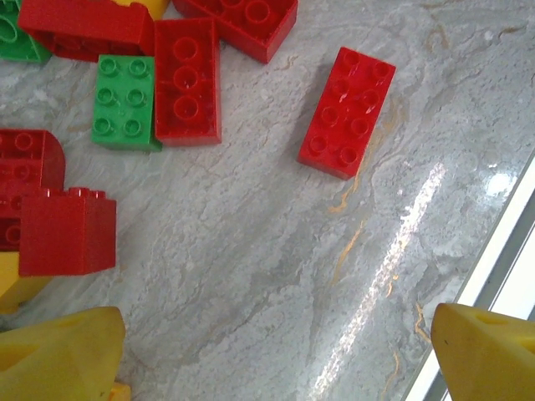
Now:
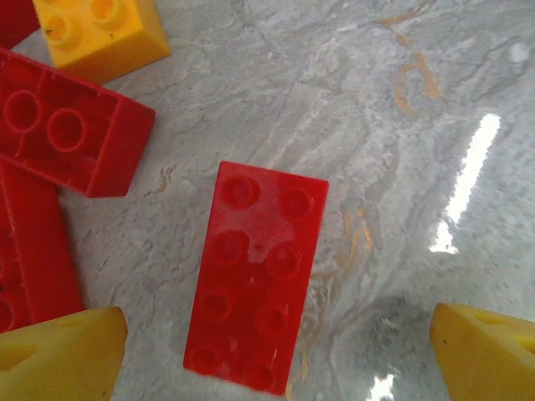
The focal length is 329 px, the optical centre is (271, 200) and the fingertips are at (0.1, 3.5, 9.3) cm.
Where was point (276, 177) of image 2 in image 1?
[370, 59]
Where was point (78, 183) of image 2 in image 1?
[261, 39]
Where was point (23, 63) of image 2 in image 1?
out of view
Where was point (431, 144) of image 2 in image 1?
[441, 71]
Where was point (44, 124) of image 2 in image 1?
[244, 6]
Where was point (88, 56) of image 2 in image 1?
out of view
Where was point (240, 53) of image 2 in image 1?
[347, 4]
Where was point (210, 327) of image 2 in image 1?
[325, 125]
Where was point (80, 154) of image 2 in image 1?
[263, 26]
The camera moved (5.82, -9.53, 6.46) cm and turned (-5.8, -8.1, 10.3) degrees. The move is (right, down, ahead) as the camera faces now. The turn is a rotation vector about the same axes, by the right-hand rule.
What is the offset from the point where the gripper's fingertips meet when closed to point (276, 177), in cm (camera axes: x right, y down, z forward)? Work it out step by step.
Same point in image 1: (370, 59)
Lens distortion: small
Without the rotation = (370, 59) rotated by (5.8, 8.1, -10.3) degrees = (397, -13)
Parallax in y = -13 - 177 = -190 px
Pixels from centre = -13 - 200 = -213 px
Depth = (focal length * move down - pixels from centre * move ahead) / parallax = (329 * (-9.53) - (-213) * 6.46) / (-190) = (-3135.37 - (-1375.98)) / (-190) = -1759.39 / (-190) = 9.3 cm
Right of the camera = (x - centre x) * depth / focal length = (276 - 271) * 9.3 / 329 = 0.1 cm
Down from the camera = (y - centre y) * depth / focal length = (177 - 200) * 9.3 / 329 = -0.7 cm
From the fingertips = (right, down, depth) - fingertips = (0.1, -0.7, 9.3) - (0.1, 3.5, 9.3) = (0.0, -4.2, 0.0) cm
If I closed now, would that point be between the fingertips? no
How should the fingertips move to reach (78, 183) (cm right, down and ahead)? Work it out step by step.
Same point in image 1: (261, 39)
Lens distortion: small
Without the rotation = (261, 39) rotated by (5.8, 8.1, -10.3) degrees = (275, -4)
Parallax in x = 275 - 78 = 197 px
Pixels from centre = 275 - 271 = 4 px
Depth = (focal length * move right - pixels from centre * move ahead) / parallax = (329 * 5.82 - 4 * 6.46) / 197 = (1914.78 - 25.84) / 197 = 1888.94 / 197 = 9.6 cm
Right of the camera = (x - centre x) * depth / focal length = (78 - 271) * 9.6 / 329 = -5.6 cm
Down from the camera = (y - centre y) * depth / focal length = (183 - 200) * 9.6 / 329 = -0.5 cm
From the fingertips = (right, down, depth) - fingertips = (-5.6, -0.5, 9.6) - (0.1, 3.5, 9.3) = (-5.7, -4.0, 0.3) cm
If I closed now, would that point be between the fingertips? no
